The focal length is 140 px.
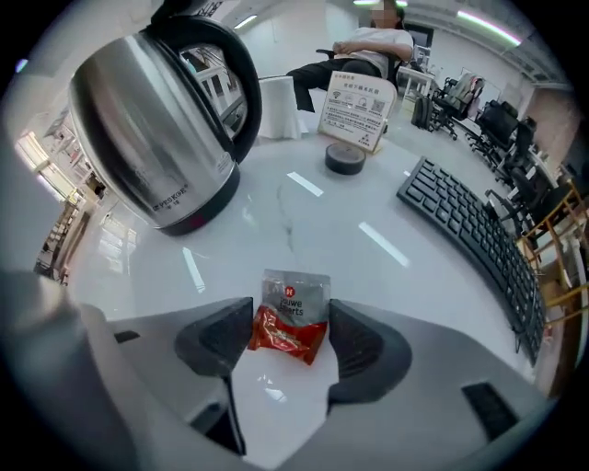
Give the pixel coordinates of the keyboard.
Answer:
(479, 239)

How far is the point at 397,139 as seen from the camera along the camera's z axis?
104.0 centimetres

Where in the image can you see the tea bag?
[294, 310]

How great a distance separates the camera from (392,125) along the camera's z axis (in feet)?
4.00

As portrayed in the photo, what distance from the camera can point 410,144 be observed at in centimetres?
99.6

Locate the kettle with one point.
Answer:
(155,128)

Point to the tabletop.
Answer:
(386, 230)
